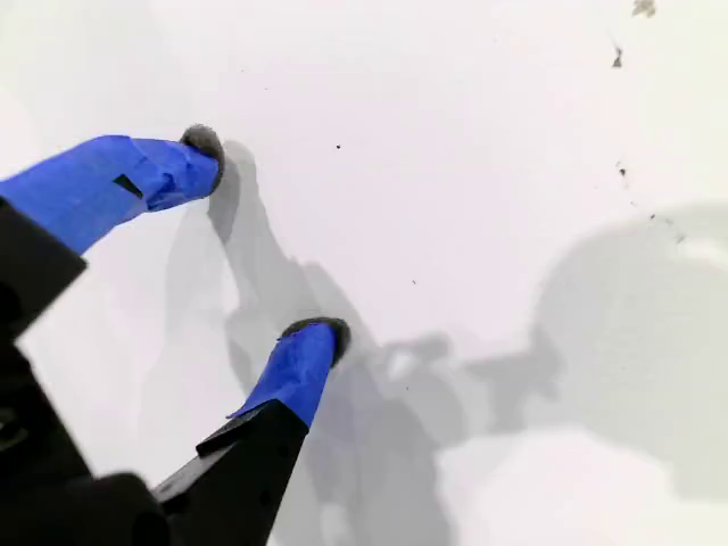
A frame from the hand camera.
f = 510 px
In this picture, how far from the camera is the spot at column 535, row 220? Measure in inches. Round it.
4 inches

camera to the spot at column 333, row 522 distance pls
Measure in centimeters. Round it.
16 centimeters

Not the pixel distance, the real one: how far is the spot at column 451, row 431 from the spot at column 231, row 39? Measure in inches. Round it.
5 inches

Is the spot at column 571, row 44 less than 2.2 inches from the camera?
no

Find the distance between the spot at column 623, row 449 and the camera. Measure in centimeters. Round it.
11 centimeters

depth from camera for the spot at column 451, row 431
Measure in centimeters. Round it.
13 centimeters

